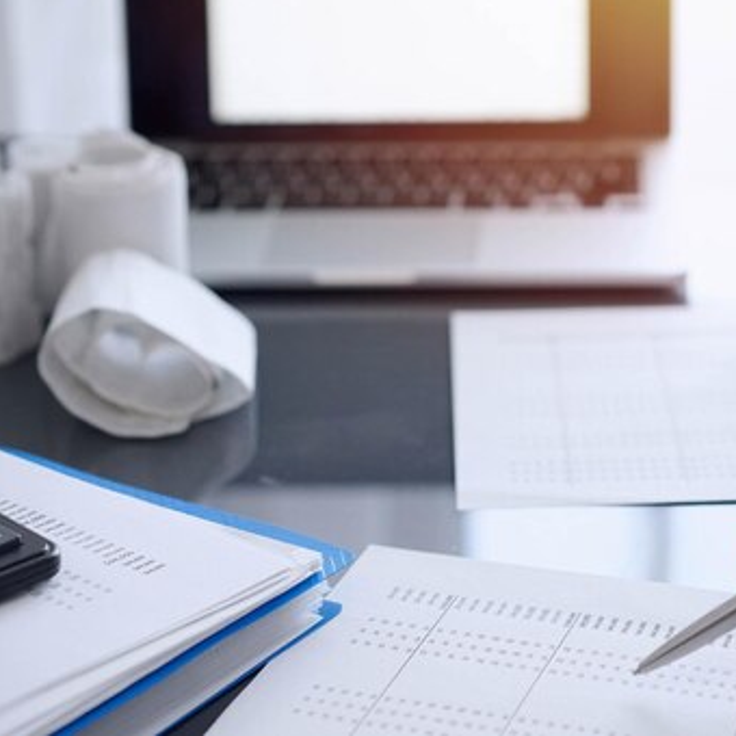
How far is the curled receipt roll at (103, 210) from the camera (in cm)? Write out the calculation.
Endpoints: (179, 156), (47, 310)
True span ≈ 12.2 cm
Apparent span = √((179 - 47)² + (310 - 156)²) = 203 px
Focal length ≈ 1660 px
Distance = focal length · true span / apparent span = 1660 · 12.2 / 203 = 99.8 cm
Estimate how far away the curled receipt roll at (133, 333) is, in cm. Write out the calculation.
Endpoints: (37, 351), (257, 351)
True span ≈ 12.0 cm
Apparent span = 257 - 37 = 220 px
Distance = focal length · true span / apparent span = 1660 · 12.0 / 220 = 90.5 cm
